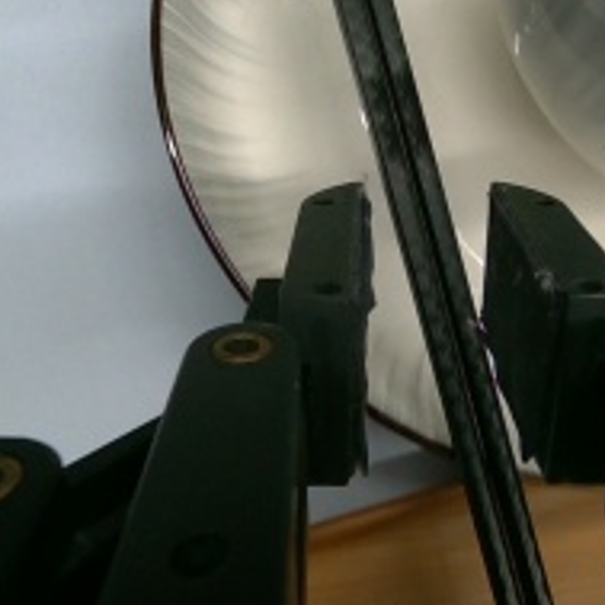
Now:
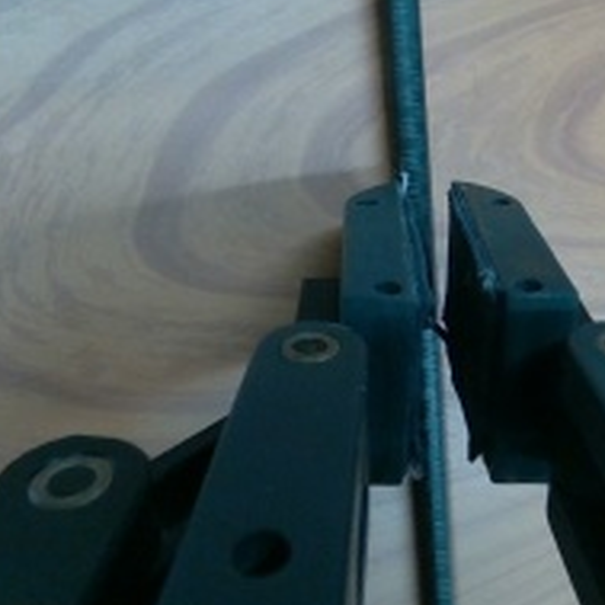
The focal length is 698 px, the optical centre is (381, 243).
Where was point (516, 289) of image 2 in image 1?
on the gripper
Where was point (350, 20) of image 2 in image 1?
out of view
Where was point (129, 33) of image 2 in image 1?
out of view
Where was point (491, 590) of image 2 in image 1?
out of view
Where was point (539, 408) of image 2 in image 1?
on the gripper
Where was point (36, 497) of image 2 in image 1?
on the gripper
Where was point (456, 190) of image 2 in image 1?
on the gripper
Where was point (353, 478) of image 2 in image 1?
on the gripper
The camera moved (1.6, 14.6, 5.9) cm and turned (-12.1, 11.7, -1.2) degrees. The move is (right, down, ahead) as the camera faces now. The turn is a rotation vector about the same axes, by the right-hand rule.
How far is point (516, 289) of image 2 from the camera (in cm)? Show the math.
Same point in image 1: it moves with the camera, so can't triangulate
Depth ≈ 7.7 cm
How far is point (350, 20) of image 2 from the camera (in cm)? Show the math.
Same point in image 1: out of view, so can't triangulate
Depth ≈ 11.2 cm
